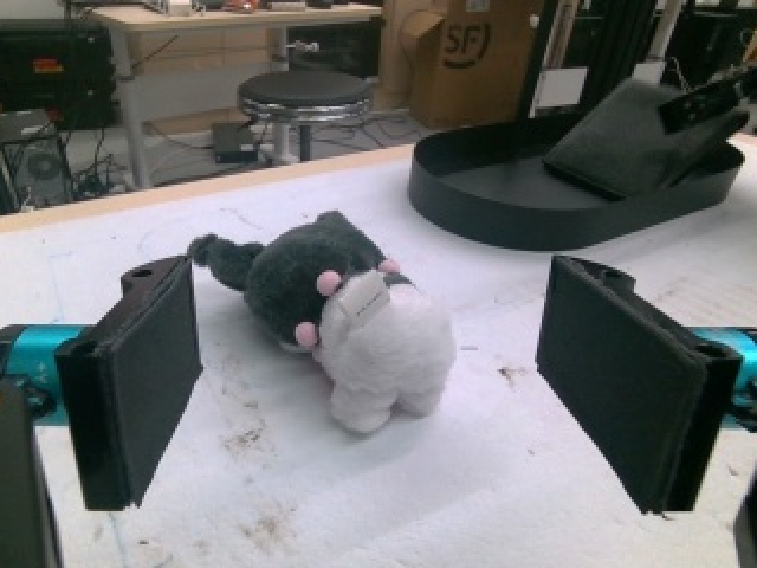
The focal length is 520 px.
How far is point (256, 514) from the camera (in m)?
0.175
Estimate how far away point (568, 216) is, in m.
0.316
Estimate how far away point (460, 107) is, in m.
2.685
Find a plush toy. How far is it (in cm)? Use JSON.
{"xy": [332, 301], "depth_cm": 19.8}
